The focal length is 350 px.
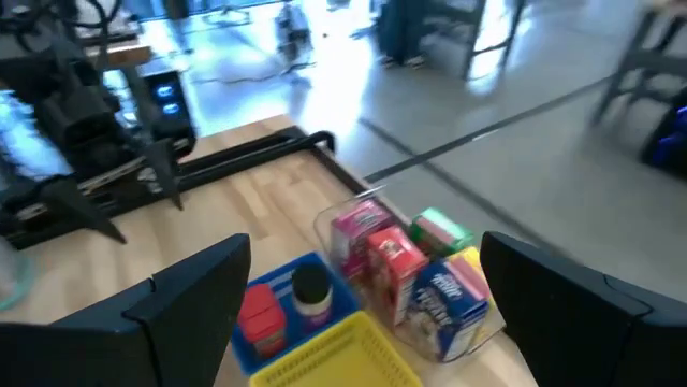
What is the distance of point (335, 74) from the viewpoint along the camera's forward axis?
3.425m

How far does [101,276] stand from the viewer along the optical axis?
1.774 feet

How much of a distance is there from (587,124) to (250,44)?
136.78 inches

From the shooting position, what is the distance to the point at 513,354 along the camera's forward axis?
0.447 m

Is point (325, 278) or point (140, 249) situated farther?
point (140, 249)

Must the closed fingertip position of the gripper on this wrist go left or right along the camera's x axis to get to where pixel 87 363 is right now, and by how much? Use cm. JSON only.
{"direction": "left", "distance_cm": 4.5}

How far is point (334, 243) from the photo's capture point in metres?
0.467

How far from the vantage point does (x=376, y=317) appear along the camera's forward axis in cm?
49.0

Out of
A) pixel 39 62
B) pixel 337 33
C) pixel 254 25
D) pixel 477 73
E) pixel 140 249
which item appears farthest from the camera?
pixel 254 25

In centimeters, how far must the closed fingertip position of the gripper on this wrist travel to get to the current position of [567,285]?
5.2

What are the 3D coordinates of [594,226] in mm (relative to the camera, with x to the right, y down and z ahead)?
(1326, 183, 1828)

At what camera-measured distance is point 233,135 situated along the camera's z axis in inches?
33.37

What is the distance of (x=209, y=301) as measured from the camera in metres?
0.080

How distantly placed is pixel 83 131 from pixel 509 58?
409.8 cm

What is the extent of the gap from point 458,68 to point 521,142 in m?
1.248

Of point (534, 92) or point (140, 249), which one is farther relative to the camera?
point (534, 92)

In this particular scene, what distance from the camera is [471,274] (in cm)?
38.5

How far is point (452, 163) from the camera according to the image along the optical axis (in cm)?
226.5

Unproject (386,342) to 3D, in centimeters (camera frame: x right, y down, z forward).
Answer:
(5.1, 17.1, 39.8)

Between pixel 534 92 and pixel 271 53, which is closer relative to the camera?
pixel 534 92

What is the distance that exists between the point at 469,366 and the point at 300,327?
0.715ft

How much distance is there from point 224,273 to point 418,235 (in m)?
0.394

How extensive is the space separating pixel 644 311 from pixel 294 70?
12.170 ft

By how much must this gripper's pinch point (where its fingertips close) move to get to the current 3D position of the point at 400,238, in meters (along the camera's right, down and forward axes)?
(0.061, 0.038, 0.319)

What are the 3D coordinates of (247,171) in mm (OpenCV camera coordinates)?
(-204, -43, 753)

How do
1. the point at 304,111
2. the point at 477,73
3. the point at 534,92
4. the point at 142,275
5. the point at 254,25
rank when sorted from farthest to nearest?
the point at 254,25
the point at 477,73
the point at 534,92
the point at 304,111
the point at 142,275

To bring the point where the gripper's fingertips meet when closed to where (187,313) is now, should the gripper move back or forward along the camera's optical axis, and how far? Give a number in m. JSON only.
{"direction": "back", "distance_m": 0.038}
